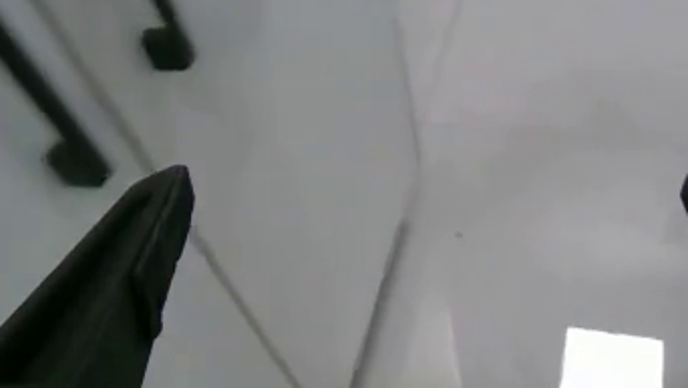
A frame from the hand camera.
Relative to the camera, the surface at <513, 228> sits at a depth of 94.3 cm.
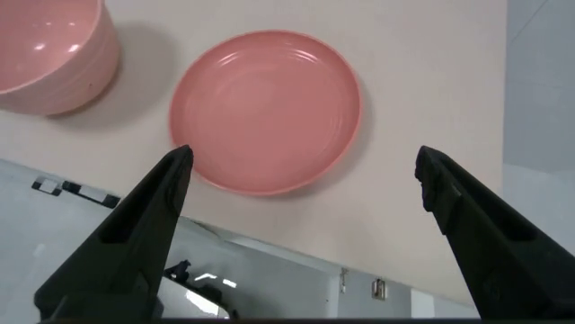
Relative to the camera, the surface at <527, 146> sits at a depth of 91.0 cm.
